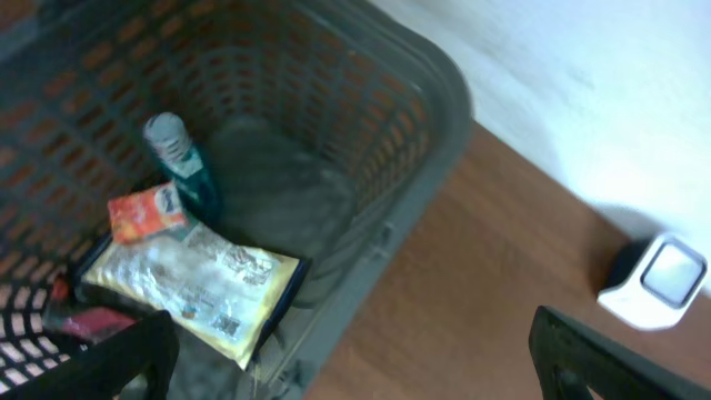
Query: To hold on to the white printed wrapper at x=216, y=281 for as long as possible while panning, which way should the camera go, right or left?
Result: left
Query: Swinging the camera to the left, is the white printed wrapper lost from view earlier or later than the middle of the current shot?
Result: later
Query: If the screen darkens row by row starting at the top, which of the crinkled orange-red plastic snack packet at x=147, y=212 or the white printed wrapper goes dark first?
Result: the crinkled orange-red plastic snack packet
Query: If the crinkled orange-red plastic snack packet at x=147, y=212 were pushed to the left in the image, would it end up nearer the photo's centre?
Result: no
